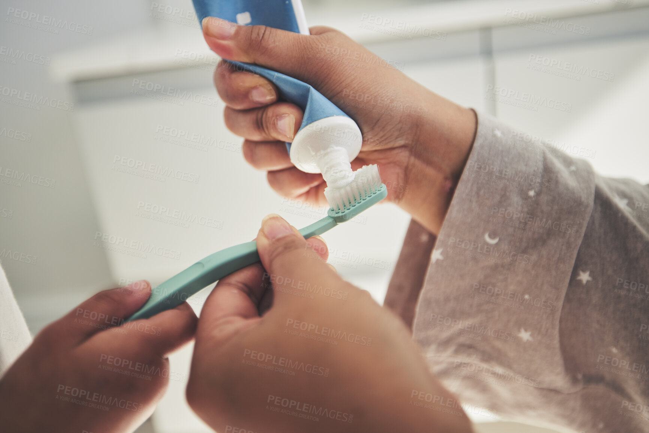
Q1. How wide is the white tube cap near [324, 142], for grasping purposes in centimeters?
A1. 3.4 centimeters

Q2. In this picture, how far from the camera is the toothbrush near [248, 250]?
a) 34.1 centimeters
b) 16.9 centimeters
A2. b

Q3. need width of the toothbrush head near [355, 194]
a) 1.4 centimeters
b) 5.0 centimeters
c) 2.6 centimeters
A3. a

